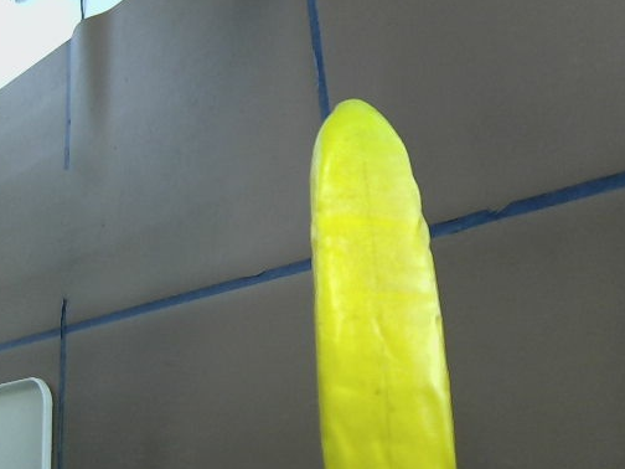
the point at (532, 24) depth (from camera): 40.5 cm
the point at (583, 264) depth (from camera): 35.5 cm
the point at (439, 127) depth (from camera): 43.5 cm
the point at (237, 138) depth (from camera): 56.7 cm
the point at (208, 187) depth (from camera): 57.9 cm
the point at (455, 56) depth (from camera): 43.8 cm
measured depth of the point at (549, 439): 34.9 cm
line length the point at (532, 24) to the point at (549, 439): 28.4 cm
